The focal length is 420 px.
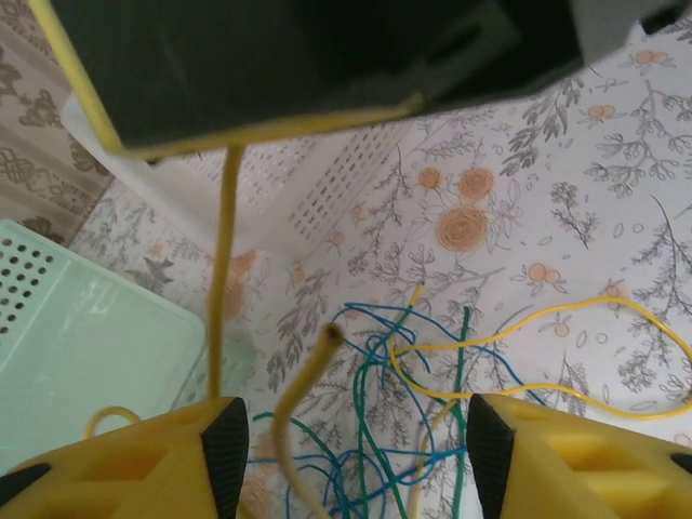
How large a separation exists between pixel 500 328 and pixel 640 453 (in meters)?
0.23

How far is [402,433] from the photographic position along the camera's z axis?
28.3 centimetres

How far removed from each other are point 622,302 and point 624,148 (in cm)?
11.7

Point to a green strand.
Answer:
(460, 368)

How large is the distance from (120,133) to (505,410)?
0.08 meters

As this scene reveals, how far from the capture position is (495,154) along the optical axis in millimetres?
340

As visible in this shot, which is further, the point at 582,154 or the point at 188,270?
the point at 188,270

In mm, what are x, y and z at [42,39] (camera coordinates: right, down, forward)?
(-344, -247, 467)

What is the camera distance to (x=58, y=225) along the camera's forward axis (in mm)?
536

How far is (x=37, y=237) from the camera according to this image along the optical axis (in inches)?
15.74

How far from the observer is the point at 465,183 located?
34.0 cm

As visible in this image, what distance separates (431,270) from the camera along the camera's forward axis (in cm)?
32.1

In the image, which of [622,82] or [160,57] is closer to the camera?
[160,57]

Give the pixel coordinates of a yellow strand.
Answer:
(224,270)

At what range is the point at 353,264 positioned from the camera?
13.80 inches

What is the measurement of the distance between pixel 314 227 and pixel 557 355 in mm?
195

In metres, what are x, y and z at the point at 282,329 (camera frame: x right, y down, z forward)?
(-0.056, 0.058, 0.352)

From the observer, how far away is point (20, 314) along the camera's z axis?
46.9cm

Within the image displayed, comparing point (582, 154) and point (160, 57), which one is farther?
point (582, 154)
